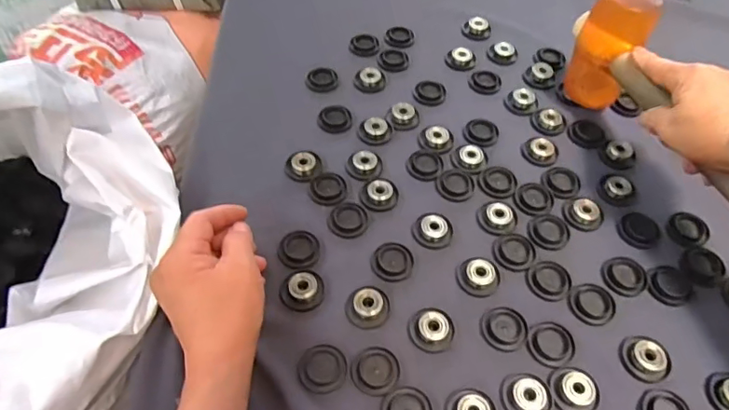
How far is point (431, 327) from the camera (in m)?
0.384
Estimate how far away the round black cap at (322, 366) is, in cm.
36.8
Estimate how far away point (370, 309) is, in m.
0.387
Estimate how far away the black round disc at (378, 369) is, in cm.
36.8
